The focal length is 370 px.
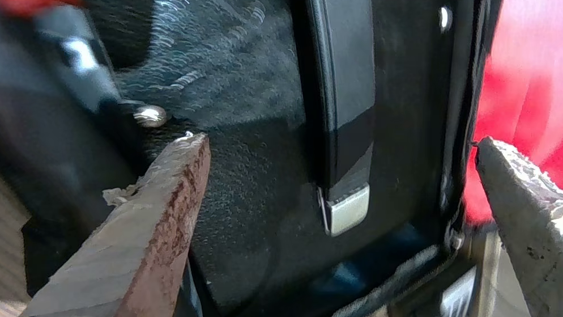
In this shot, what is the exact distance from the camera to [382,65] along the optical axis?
17.8cm

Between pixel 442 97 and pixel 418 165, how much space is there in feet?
0.156

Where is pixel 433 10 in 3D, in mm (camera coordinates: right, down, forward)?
(76, -74, 178)

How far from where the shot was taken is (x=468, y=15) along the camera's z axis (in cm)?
18.3

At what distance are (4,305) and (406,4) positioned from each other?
351 millimetres

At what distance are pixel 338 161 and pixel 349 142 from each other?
12mm

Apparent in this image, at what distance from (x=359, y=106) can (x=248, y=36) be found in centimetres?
6.1

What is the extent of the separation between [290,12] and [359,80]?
0.042 m

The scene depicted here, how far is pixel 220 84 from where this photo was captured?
145 millimetres

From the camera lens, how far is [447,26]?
18.5 cm

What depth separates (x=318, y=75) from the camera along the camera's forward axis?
160 millimetres

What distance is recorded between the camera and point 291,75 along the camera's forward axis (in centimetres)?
15.7

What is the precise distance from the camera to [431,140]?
8.87 inches

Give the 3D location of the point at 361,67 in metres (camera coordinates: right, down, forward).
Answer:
(0.035, -0.040, 0.159)

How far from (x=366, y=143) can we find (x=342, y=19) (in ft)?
0.214

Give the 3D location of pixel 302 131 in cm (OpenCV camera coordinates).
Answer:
(1.0, -1.2, 17.3)

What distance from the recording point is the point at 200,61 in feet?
0.449

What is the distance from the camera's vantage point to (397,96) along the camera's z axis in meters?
0.191
